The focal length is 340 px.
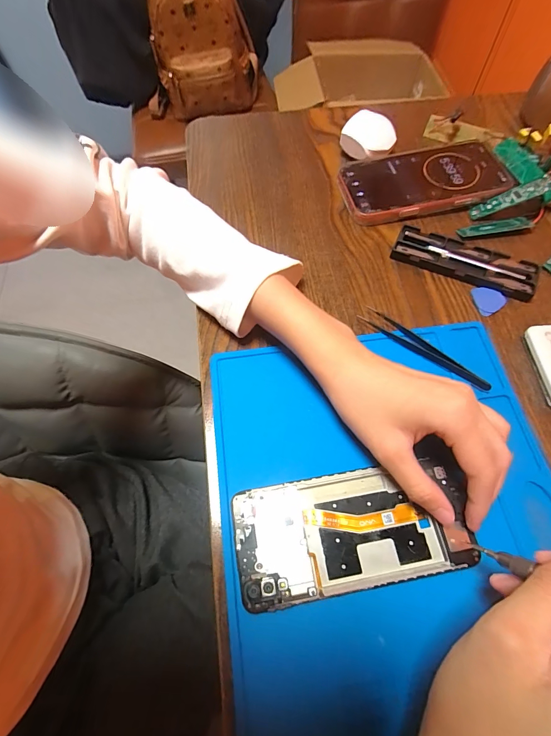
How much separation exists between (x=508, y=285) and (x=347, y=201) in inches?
6.81

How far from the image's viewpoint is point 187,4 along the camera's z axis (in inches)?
32.05

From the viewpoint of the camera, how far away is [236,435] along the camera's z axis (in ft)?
0.797

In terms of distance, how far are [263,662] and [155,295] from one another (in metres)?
1.296

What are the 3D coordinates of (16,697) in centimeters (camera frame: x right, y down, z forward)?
(-23.0, 29.4, 27.5)

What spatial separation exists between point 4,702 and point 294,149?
60.6 centimetres

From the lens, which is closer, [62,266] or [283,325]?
[283,325]

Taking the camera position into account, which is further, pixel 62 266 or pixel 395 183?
pixel 62 266

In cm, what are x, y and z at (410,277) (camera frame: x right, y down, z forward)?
(12.5, -8.0, 31.6)

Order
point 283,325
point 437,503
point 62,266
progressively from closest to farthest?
1. point 437,503
2. point 283,325
3. point 62,266

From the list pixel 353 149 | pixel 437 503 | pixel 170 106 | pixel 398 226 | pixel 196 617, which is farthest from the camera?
pixel 170 106

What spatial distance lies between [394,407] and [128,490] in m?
0.391

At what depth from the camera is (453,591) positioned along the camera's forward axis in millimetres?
187

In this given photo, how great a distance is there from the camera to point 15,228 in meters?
0.241

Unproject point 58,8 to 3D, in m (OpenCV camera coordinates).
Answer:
(-0.524, -0.855, 0.944)

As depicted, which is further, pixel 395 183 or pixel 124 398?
pixel 124 398

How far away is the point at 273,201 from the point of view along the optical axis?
0.365 meters

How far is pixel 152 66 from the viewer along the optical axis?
0.954 metres

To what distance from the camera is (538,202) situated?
13.59 inches

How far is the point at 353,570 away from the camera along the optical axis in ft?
0.635

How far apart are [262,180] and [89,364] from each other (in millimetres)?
319

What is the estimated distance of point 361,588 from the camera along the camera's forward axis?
187mm

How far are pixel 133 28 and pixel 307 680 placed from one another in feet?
4.115
